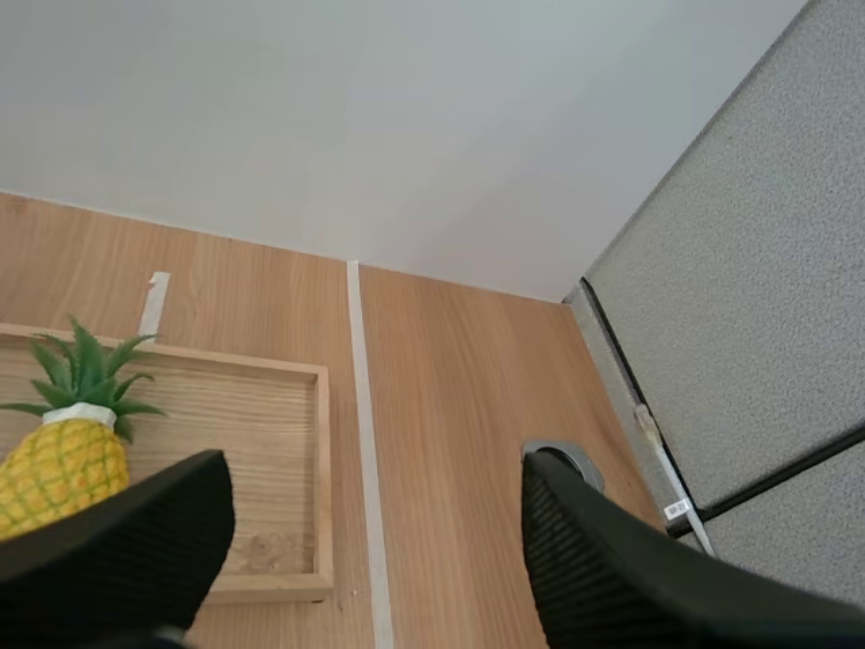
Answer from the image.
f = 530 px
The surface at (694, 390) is 8 cm above the table.
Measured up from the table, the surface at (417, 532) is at 0 cm.
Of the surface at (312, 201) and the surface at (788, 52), the surface at (312, 201) is lower.
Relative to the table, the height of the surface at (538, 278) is 3 cm.
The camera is 34 cm above the table.
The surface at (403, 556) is 0 cm above the table.
